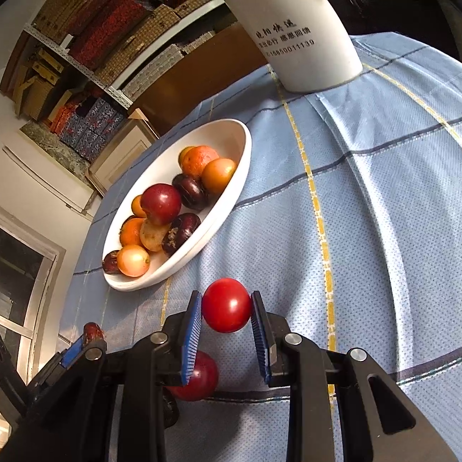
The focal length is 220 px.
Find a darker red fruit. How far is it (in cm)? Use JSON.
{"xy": [161, 201], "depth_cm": 19.2}
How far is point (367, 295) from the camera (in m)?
0.11
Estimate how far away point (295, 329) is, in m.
0.12
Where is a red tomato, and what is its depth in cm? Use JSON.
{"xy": [226, 302], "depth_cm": 11.5}
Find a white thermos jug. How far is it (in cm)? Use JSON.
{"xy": [303, 61], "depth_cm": 20.0}
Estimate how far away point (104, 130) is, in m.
1.15
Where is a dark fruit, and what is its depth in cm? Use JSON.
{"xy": [184, 223], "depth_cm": 19.4}
